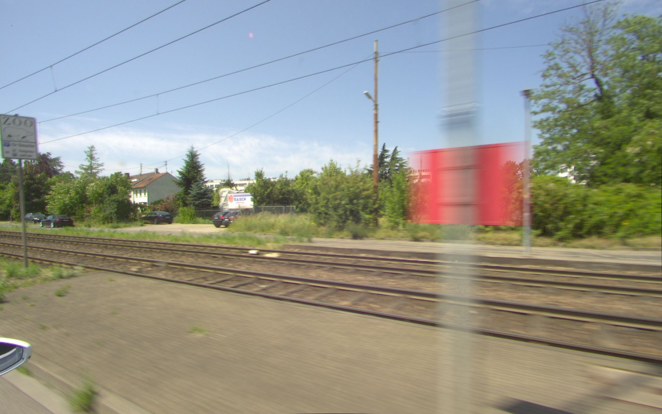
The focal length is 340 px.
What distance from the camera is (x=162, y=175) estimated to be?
248ft

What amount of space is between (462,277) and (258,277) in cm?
464

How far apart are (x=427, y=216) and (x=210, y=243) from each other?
15.0 m

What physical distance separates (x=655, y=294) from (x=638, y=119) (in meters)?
21.3

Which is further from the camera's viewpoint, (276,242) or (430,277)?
(276,242)

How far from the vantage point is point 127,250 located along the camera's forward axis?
14.0 metres

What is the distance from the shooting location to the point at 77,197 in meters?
38.3

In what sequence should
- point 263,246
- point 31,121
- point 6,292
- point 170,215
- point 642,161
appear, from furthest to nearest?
point 170,215 > point 642,161 > point 263,246 > point 31,121 > point 6,292

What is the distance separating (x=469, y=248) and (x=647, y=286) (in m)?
7.88

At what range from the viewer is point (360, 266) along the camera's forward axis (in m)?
8.86

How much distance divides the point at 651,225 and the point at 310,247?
13.5 m

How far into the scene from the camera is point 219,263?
10.2 metres

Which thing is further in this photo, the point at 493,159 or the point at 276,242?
the point at 276,242

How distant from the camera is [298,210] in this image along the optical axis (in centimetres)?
3507

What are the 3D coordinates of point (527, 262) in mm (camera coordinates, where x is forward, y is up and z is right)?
(8711, -1202, 5033)

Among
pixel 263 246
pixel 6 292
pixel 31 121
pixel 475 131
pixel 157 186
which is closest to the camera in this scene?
pixel 475 131

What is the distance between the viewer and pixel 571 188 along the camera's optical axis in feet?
47.4

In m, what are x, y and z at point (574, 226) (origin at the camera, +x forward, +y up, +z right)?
(14.19, -0.52, 10.19)

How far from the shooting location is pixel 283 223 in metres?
24.2

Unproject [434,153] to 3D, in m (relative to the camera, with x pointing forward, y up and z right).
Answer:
(1.97, 0.33, 0.60)

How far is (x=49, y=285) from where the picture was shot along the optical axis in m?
6.52

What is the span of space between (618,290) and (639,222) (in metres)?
10.3

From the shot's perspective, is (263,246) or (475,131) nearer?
(475,131)
